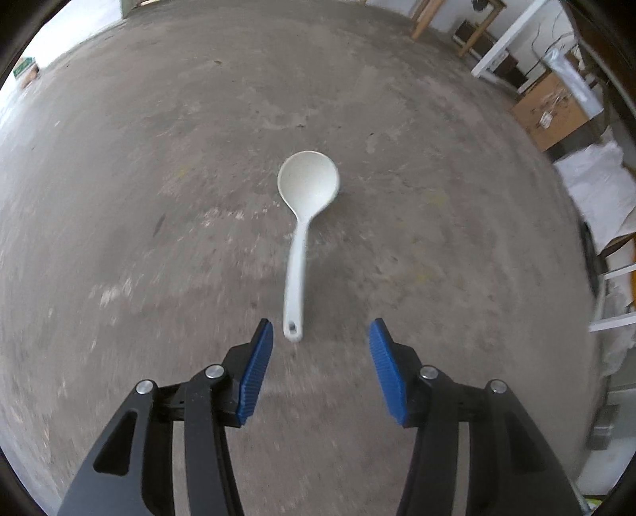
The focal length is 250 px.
Question: What's the distance to pixel (378,304) from the camera position? In inches, please. Tell me briefly.
Answer: It's about 9.4 in away.

Question: When you look at this picture and think about how far things are from the camera, which would you say is nearer, pixel (197,229) or pixel (428,276)? Tell me briefly.
Answer: Pixel (197,229), it seems.

Question: Depth reading at pixel (283,347)? In inches, please. Tell me briefly.
Answer: 8.2 in or so.

Question: How far do you reckon pixel (417,305) is from pixel (298,430)? In inches, please. Tell me briefly.
Answer: Around 7.0 in.

